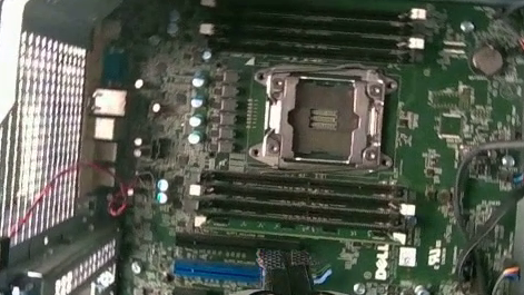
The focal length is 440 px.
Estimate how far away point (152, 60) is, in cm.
33.2
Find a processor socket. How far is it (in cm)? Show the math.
Position in the image: (325, 114)
Edges: (265, 116), (383, 120)
Size in pixels = √((383 − 265)² + (120 − 116)²) = 118 px
Physical size ≈ 8.5 cm
Depth = focal length × physical size ÷ size in pixels = 440 × 8.5 ÷ 118 = 31.7 cm
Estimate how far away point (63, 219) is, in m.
0.281
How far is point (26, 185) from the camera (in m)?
0.236
